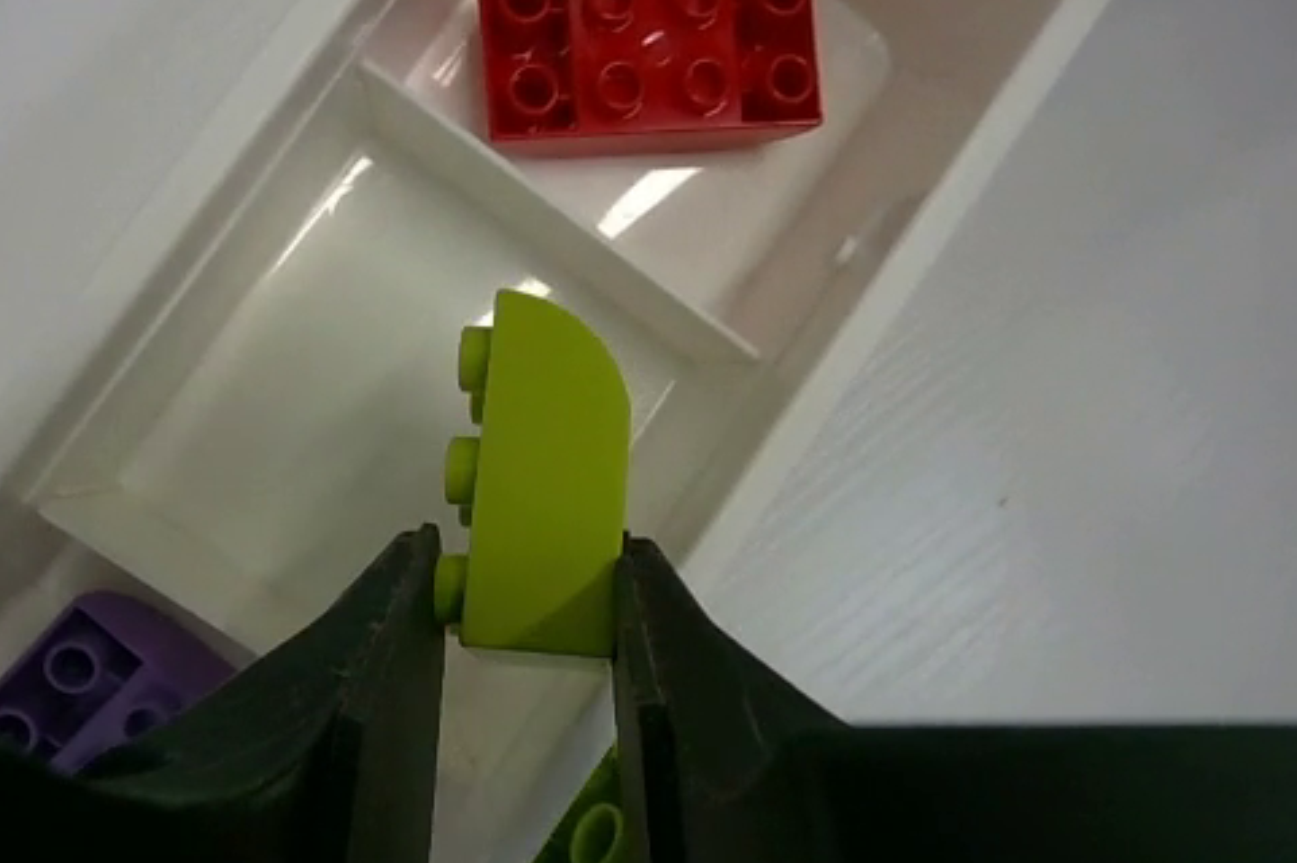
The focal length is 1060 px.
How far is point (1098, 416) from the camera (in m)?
0.237
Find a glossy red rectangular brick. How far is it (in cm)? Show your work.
Location: (656, 52)
Endpoints: (483, 60), (814, 52)
Span in the image = √((814 − 483)² + (60 − 52)²) = 331 px
True span ≈ 6.3 cm
Distance = focal length × true span ÷ span in the image = 1060 × 6.3 ÷ 331 = 20.2 cm
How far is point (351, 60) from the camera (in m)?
0.166
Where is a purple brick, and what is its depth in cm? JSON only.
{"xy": [111, 672], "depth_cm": 18.0}
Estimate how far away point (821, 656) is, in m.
0.228
